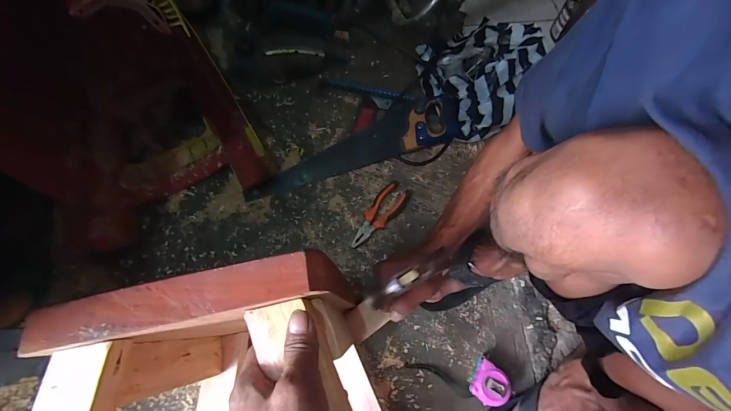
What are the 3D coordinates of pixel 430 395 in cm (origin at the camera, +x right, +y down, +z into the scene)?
(11.0, 32.1, 52.5)

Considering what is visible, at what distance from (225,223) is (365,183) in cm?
30.1

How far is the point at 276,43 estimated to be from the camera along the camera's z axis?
68.1 centimetres

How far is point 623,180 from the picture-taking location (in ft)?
0.575

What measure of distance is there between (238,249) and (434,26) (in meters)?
0.743

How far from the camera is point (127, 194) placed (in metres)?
0.632

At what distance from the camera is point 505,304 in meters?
0.583

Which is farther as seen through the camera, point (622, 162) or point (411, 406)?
point (411, 406)

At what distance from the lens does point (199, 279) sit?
0.269 meters

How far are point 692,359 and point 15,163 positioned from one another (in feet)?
2.823

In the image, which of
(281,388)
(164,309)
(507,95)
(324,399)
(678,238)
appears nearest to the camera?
(678,238)

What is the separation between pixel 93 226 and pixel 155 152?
0.653ft

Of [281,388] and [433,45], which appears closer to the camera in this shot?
[281,388]

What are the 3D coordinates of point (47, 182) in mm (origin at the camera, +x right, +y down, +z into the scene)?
(-555, -40, 545)

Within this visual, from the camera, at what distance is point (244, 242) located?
0.624m

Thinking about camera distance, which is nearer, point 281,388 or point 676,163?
point 676,163

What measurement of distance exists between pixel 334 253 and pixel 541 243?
0.451 meters

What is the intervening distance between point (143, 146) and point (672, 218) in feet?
2.804

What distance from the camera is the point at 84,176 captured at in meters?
0.598

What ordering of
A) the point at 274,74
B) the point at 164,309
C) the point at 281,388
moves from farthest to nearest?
the point at 274,74 > the point at 164,309 > the point at 281,388

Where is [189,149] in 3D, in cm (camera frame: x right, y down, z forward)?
(-38.3, -12.1, 67.9)

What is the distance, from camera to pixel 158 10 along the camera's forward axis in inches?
13.99

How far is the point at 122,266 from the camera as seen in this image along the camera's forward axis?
2.006ft
